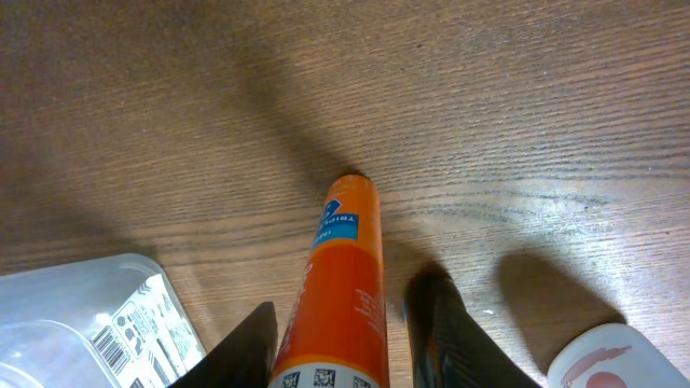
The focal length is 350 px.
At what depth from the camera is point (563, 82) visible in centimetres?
15.8

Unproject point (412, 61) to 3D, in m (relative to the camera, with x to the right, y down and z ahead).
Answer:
(0.033, -0.060, 0.161)

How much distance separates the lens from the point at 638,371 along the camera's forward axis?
0.174 m

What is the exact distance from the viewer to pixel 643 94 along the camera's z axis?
157 millimetres

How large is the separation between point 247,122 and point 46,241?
15.6 cm

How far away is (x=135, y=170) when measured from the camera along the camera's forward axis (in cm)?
19.3

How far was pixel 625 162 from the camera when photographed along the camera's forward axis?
16.9 cm

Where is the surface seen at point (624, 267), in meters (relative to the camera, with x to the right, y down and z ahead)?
(0.155, 0.041, 0.189)

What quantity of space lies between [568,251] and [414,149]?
0.103m

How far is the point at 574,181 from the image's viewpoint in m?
0.174

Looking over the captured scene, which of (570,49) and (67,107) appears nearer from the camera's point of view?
(570,49)

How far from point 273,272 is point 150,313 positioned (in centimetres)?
6.9

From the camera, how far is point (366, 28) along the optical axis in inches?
6.19

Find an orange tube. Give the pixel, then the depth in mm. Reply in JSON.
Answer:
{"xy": [347, 274], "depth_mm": 98}

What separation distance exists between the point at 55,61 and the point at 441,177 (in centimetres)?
20.4

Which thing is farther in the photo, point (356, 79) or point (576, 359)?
point (576, 359)

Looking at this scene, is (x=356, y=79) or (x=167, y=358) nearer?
(x=356, y=79)

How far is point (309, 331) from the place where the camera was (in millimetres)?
77
